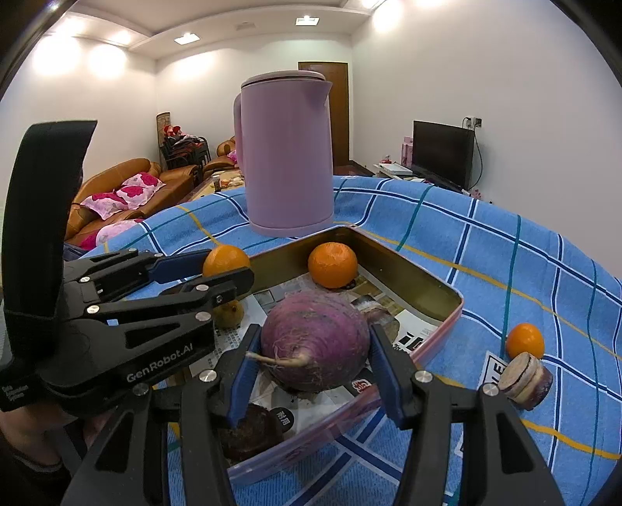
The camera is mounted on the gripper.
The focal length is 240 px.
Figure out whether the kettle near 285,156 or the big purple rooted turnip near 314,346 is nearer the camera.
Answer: big purple rooted turnip
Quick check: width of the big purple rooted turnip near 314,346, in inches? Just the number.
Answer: 1.9
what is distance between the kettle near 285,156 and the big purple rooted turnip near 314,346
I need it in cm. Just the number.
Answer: 25.3
